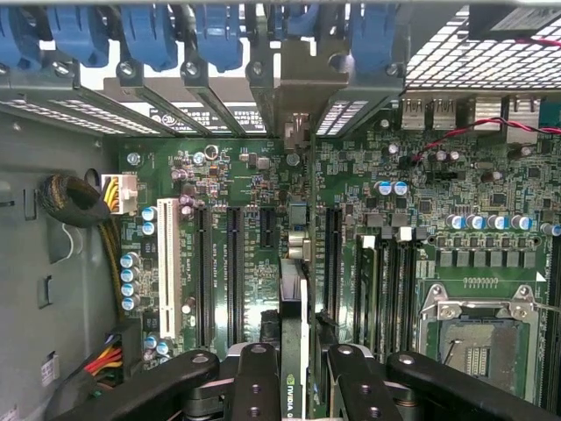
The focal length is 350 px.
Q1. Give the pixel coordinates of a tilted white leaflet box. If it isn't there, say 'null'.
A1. null

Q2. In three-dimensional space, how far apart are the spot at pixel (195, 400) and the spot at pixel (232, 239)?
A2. approx 13.1 cm

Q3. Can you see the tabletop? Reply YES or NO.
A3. NO

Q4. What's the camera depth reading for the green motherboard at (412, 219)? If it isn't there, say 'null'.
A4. 21.6 cm.

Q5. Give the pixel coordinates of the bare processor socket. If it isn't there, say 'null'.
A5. (478, 338)

